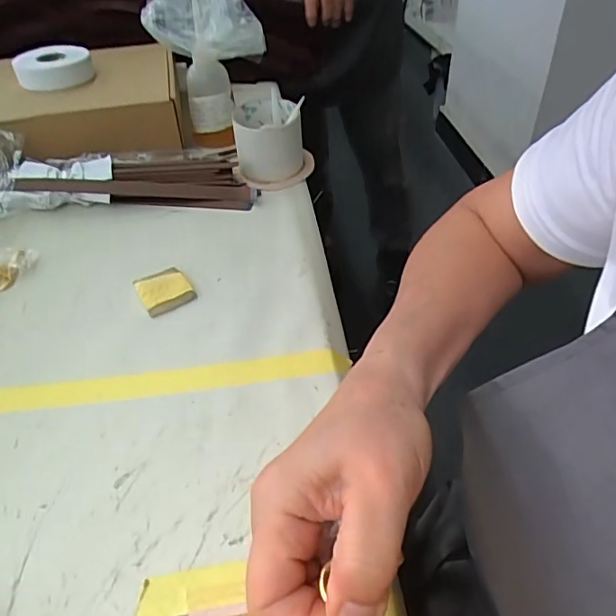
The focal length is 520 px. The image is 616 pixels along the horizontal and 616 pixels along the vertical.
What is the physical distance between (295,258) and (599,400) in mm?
341

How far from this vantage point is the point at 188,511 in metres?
0.331

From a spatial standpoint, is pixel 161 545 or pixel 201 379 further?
pixel 201 379

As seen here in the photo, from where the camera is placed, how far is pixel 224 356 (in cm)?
42.6

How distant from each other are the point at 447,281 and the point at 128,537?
0.259m

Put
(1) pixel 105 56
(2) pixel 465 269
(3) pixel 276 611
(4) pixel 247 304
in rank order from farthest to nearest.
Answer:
(1) pixel 105 56
(4) pixel 247 304
(2) pixel 465 269
(3) pixel 276 611

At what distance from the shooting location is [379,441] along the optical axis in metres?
0.214

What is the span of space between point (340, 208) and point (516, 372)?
1.461 m

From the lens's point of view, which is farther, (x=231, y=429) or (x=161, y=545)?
(x=231, y=429)

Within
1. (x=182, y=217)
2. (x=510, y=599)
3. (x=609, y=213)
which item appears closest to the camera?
(x=510, y=599)

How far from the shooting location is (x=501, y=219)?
37.8cm

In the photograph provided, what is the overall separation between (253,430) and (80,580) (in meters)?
0.137

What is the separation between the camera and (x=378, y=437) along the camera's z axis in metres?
0.216

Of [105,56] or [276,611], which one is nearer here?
[276,611]

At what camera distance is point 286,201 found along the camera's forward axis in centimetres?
61.2

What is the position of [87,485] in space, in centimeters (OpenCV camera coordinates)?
(-14.8, 12.0, 34.9)

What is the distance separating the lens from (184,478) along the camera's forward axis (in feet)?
1.144

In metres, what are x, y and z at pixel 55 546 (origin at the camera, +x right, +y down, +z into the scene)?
(-0.156, 0.147, 0.320)

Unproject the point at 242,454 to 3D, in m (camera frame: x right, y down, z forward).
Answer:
(-0.045, 0.101, 0.359)

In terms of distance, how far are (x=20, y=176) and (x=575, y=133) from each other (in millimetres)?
554

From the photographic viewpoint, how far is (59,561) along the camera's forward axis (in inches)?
12.32

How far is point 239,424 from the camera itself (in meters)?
0.378

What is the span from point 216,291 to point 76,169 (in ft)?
0.826
